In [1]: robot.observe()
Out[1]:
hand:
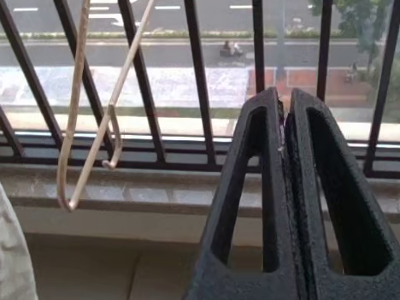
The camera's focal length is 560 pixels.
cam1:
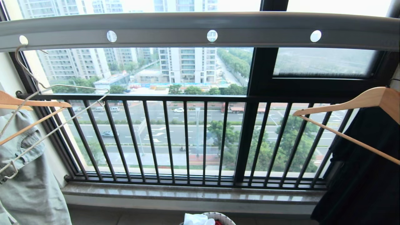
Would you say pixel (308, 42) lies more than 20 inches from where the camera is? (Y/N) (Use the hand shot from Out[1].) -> Y
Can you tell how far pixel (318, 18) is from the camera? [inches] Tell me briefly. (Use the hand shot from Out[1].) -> Depth: 40.1 inches.
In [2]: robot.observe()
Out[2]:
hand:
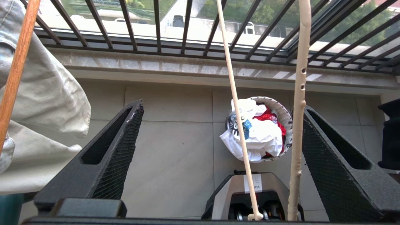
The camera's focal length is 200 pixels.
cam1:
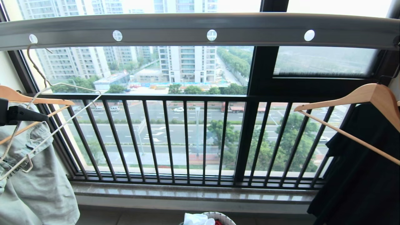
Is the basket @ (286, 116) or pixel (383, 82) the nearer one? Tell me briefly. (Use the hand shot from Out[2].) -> Closer: the basket @ (286, 116)
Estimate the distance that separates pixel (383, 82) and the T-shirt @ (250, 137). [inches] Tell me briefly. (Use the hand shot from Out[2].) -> Best guess: 42.7 inches.
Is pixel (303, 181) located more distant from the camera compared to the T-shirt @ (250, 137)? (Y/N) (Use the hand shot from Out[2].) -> Y
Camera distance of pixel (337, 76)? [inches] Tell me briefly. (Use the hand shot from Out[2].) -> The depth is 51.1 inches.
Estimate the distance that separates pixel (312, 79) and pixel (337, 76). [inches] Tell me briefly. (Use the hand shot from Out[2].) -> It's about 7.3 inches.
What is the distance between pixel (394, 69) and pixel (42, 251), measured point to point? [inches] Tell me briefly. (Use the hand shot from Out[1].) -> It's about 41.7 inches.
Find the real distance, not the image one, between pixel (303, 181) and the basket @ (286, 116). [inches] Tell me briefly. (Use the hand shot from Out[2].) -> They're about 21.8 inches apart.
